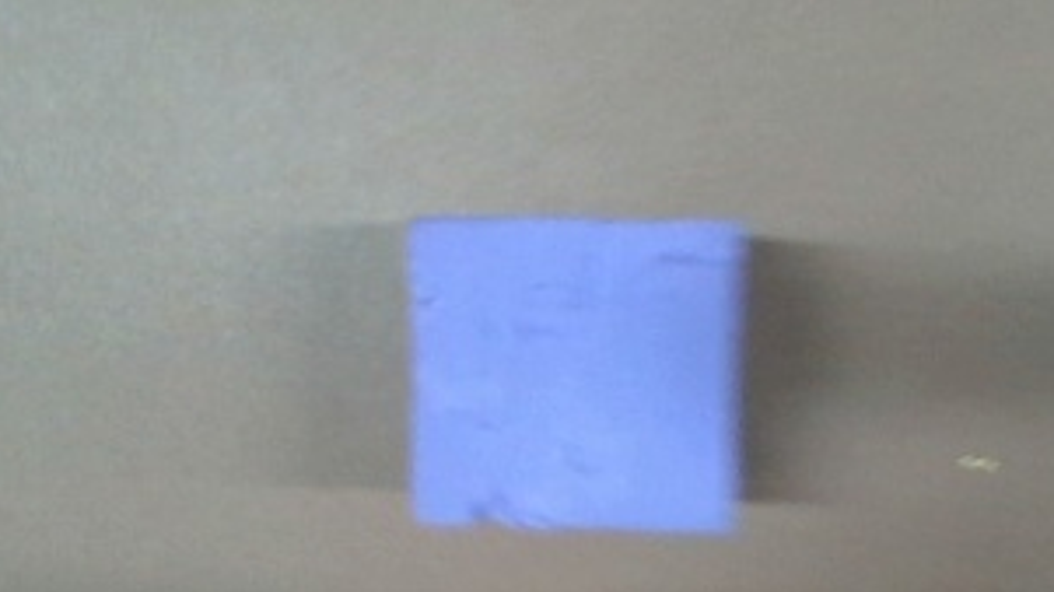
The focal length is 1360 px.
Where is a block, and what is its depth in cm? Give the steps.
Location: (576, 348)
Opposite edges: (416, 372), (741, 377)
Apparent span = sqrt((741 - 416)^2 + (377 - 372)^2) = 325 px
Physical span: about 6.0 cm
Distance from the camera = focal length * physical span / apparent span = 1360 * 6.0 / 325 = 25.1 cm
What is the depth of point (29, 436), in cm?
31.1
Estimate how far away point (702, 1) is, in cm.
29.8
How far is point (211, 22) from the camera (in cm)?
29.7
